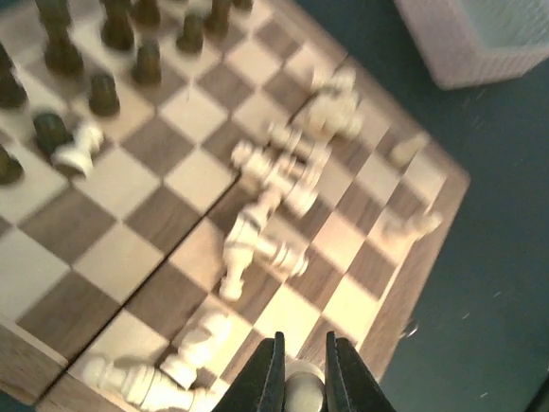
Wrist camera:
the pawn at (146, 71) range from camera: 20 cm
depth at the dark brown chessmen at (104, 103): 19 cm
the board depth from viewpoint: 18 cm
